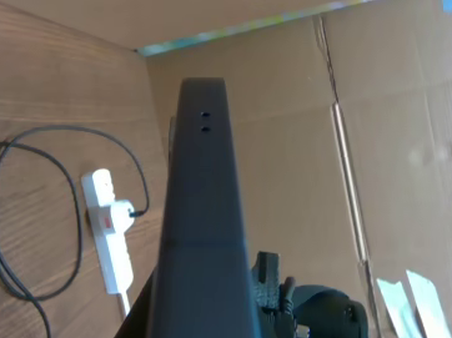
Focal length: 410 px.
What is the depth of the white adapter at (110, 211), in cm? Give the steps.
Physical size ≈ 20.3 cm
Opposite edges: (100, 170), (128, 285)
Apparent size = √((128 - 100)² + (285 - 170)²) = 118 px
Distance from the camera = focal length × physical size / apparent size = 410 × 20.3 / 118 = 70.5 cm
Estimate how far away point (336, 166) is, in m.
0.951
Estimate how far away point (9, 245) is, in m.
0.488
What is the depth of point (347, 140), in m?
0.942
